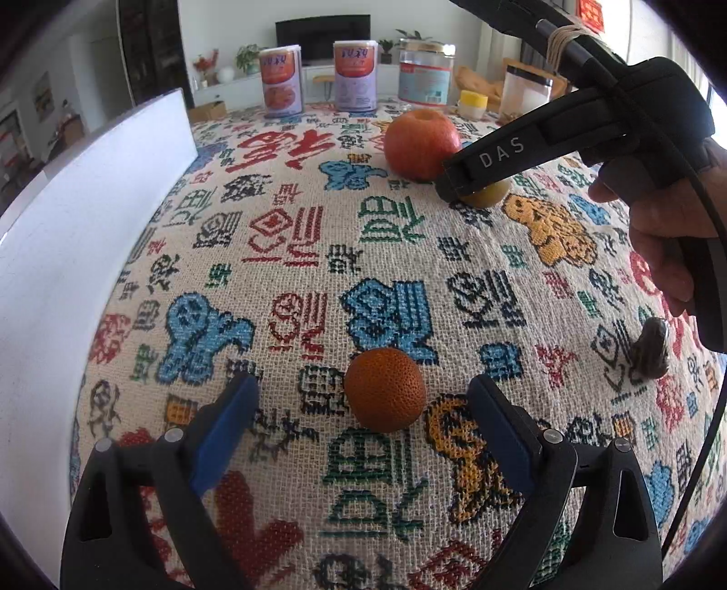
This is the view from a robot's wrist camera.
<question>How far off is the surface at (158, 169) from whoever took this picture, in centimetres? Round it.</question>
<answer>Its depth is about 20cm.</answer>
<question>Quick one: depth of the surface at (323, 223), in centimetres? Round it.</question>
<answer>It's about 18cm away.</answer>
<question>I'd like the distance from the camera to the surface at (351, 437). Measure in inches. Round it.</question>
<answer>Around 4in.</answer>
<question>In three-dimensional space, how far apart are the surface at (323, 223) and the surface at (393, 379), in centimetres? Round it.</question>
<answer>Just about 13cm.</answer>
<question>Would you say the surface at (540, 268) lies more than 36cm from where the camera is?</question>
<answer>no</answer>
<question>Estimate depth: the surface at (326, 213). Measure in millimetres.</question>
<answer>Close to 188mm.</answer>
